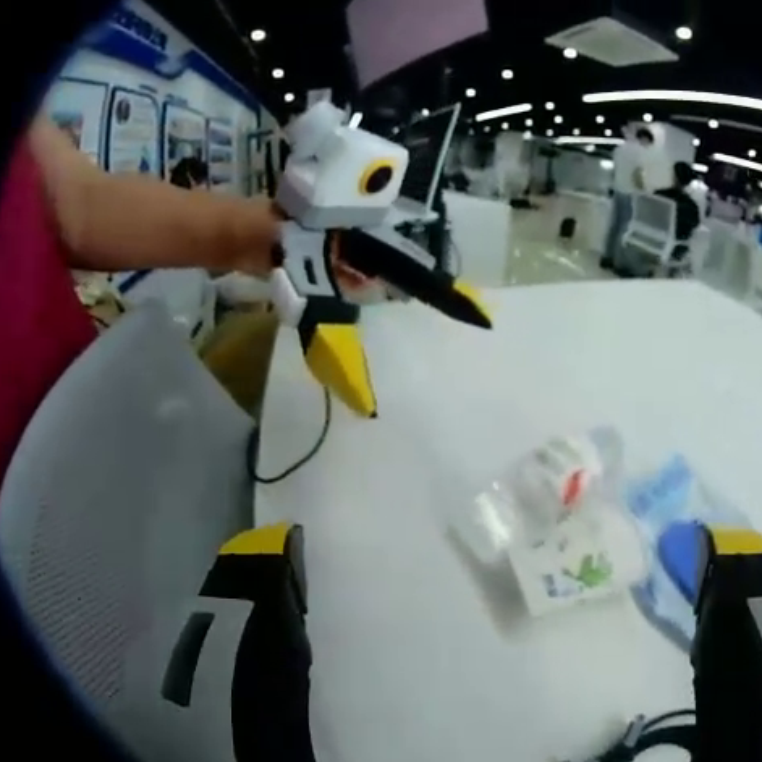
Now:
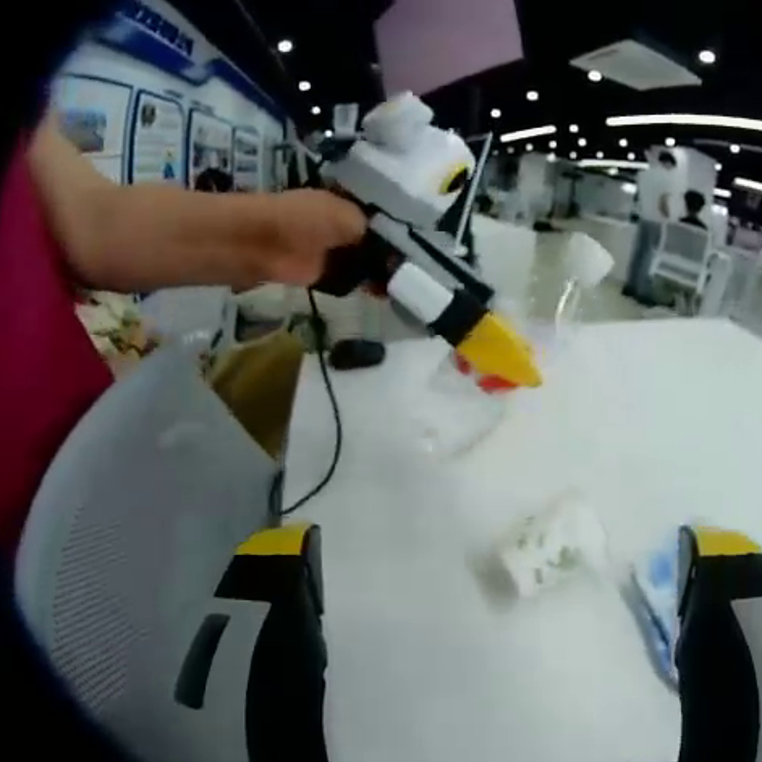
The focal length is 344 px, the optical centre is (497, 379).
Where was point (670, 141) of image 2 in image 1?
[648, 117]
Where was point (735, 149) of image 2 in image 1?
[714, 125]
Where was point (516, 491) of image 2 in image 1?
[487, 434]
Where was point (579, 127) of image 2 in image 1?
[555, 104]
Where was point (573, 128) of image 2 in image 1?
[549, 106]
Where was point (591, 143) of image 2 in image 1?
[567, 120]
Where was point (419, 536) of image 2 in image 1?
[390, 479]
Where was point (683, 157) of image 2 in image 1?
[661, 133]
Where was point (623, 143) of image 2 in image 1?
[600, 119]
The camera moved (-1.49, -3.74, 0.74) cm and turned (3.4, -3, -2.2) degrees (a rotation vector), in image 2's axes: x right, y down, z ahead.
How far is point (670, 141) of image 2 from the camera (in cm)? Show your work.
Match in image 1: (648, 117)
Lens distortion: too large to triangulate
Depth ~ 372.4 cm
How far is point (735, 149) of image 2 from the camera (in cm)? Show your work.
Match in image 1: (714, 125)
Lens distortion: too large to triangulate
Depth ~ 323.4 cm
